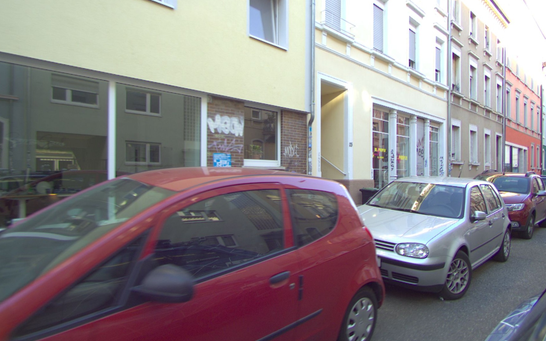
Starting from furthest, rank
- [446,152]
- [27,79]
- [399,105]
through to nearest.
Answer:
[446,152]
[399,105]
[27,79]

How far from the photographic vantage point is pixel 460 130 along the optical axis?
15.4 m

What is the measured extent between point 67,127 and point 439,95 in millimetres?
14354

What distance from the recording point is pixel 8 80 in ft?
19.6

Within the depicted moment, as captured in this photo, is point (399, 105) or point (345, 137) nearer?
point (345, 137)

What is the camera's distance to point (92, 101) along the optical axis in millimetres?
7902

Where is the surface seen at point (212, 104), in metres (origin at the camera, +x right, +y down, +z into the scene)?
(-1.21, -1.27, 6.00)

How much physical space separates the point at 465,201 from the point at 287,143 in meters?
3.98

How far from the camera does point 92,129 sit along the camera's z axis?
374 inches

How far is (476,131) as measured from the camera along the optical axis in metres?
17.1

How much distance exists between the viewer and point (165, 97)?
24.4 ft

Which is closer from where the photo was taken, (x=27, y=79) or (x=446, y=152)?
(x=27, y=79)

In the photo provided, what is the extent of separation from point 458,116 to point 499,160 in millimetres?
8545

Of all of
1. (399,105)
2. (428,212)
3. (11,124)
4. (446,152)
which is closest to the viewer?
(428,212)

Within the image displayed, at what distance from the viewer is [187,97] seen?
6666 millimetres

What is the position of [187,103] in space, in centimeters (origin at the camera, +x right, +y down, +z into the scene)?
(-186, -141, 660)

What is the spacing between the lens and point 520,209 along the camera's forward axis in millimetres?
7225

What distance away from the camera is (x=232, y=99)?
6347 millimetres

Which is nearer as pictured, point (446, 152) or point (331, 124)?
point (331, 124)

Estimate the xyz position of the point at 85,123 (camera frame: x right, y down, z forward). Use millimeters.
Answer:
(-5869, -1425, 9371)

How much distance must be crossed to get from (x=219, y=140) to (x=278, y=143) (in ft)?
5.77

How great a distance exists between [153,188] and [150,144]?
8163 mm

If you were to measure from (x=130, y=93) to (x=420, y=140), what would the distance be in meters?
11.0
